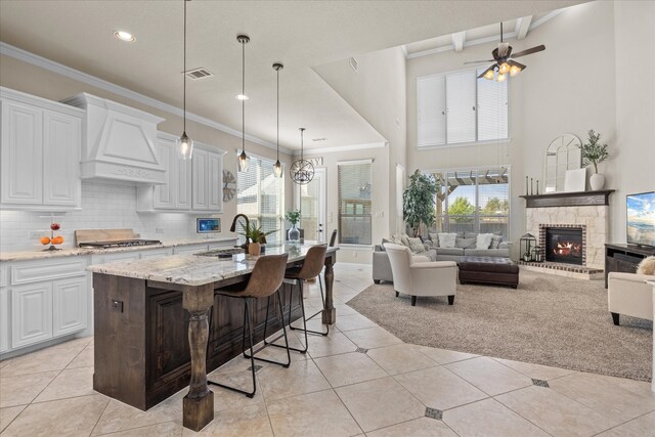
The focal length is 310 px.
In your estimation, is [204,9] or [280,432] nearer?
[280,432]

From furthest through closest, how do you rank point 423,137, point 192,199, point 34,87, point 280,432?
point 423,137 > point 192,199 > point 34,87 > point 280,432

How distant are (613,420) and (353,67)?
16.7 feet

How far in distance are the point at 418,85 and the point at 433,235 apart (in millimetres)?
5045

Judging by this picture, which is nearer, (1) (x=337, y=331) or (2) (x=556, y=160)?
(1) (x=337, y=331)

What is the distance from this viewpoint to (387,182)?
300 inches

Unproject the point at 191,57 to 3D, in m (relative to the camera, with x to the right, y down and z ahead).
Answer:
(-1.46, -1.74, 3.35)

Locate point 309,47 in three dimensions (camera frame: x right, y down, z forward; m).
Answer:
(-0.18, -1.75, 3.18)

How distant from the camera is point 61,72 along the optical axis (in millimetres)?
3557

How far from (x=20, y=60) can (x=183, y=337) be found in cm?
345

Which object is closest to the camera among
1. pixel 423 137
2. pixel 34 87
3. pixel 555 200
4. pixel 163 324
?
pixel 163 324

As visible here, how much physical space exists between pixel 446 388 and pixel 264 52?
11.6 feet

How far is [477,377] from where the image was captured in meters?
2.49

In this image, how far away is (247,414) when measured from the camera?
2004 mm

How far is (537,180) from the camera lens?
324 inches

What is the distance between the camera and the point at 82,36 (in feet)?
9.68

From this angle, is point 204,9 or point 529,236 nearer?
point 204,9

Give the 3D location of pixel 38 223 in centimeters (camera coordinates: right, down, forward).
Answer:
(-316, 6, 338)

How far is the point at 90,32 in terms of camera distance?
2.88 metres

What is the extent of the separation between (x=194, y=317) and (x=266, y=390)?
2.82 feet

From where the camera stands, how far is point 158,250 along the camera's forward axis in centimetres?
399

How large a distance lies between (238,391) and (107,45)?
3.48 metres

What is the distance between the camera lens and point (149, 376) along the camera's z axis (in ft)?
6.75
